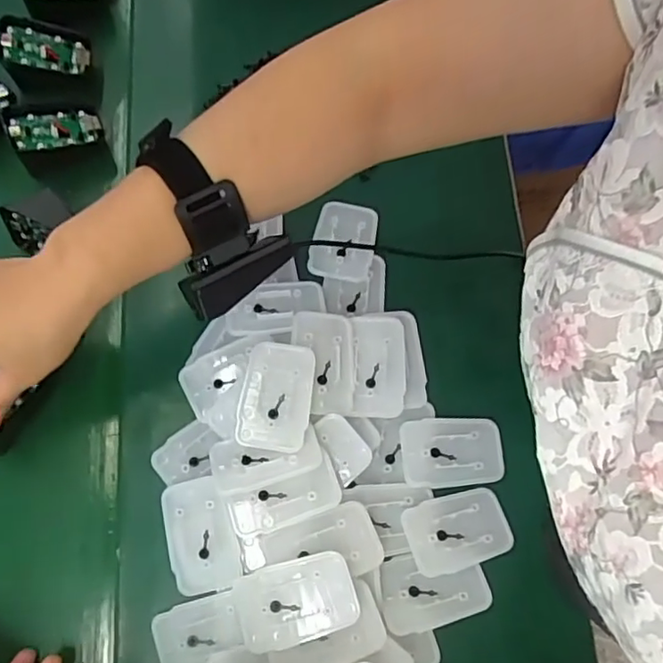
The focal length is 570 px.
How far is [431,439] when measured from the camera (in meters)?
0.381

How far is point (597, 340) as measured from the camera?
0.255 m

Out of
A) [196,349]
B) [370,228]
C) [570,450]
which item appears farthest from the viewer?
[370,228]

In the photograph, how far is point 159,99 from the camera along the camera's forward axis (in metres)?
0.501

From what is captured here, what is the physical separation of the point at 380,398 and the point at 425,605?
133 mm

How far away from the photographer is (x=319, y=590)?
0.317 metres

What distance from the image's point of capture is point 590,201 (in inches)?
9.99

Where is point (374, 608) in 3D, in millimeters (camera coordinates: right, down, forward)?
(26, 166, 329)

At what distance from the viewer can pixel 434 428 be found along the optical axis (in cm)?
38.4

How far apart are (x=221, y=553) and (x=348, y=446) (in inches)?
4.20

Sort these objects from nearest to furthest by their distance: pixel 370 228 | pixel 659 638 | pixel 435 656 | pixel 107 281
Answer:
pixel 659 638 → pixel 107 281 → pixel 435 656 → pixel 370 228

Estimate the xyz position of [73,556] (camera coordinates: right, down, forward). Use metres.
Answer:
(-0.398, 0.346, 0.812)

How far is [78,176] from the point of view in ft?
1.470

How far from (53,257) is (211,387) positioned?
13.1 cm

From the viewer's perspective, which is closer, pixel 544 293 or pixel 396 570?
pixel 544 293

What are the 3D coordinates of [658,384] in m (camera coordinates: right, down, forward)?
(0.129, 0.022, 0.239)

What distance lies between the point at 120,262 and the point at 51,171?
18.9cm

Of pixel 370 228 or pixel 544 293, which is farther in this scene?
pixel 370 228

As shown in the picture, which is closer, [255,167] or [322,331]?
[255,167]

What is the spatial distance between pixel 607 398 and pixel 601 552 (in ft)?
0.216

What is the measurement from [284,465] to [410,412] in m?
0.098

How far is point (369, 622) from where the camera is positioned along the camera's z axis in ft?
1.069

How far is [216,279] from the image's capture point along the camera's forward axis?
34.0 cm
